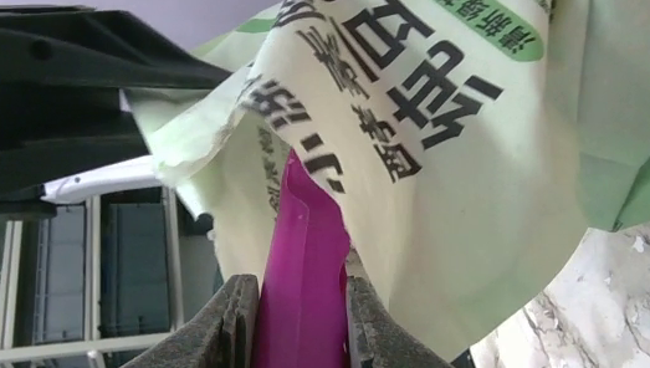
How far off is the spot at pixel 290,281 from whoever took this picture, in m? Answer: About 0.122 metres
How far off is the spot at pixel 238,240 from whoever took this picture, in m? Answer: About 0.163 metres
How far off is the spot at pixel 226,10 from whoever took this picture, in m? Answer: About 0.748 metres
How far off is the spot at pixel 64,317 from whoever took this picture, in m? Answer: About 2.065 metres
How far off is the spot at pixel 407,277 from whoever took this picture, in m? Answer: About 0.140 metres
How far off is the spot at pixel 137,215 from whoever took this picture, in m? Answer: About 2.417 metres
